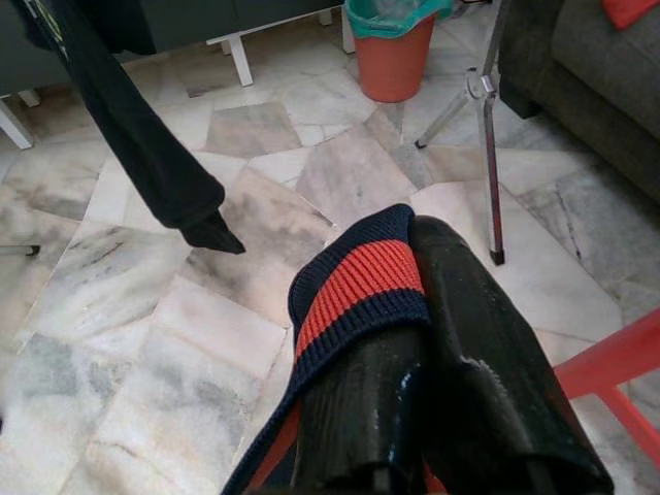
Say the depth of the spot at pixel [356, 81]. (in mm)
1371 millimeters

Tell me the distance from the camera to the spot at pixel [158, 169]. (in mm)
570 millimeters

What's the distance between the spot at pixel [326, 171] and the spot at pixel [119, 281] in mm?
585 millimeters

depth from camera for the spot at pixel [119, 281]
(in mm)
987 millimeters

The spot at pixel [396, 275] closer than 44 millimeters to the lens? Write 1 for yes and 0 for no.
0

Compute the depth of the spot at pixel [326, 171] in camera coordinates. (in mm)
1141 millimeters

Measure the straight-line distance from the spot at pixel [396, 275] to the spot at pixel [39, 295]. (in mm)
1158 millimeters

Let me know the depth of the spot at pixel [545, 298]. (in mm)
867 millimeters

